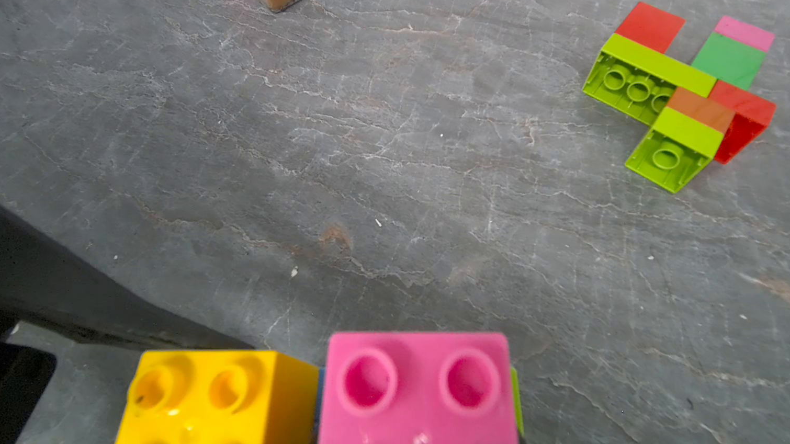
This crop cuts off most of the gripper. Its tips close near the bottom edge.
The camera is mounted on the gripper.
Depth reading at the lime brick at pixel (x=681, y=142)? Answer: roughly 18.4 cm
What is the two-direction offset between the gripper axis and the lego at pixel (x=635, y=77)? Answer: right 13.7 cm / up 6.5 cm
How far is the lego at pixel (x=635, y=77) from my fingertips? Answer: roughly 23.1 cm
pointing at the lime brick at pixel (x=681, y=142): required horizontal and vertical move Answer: right 13.8 cm / up 4.0 cm
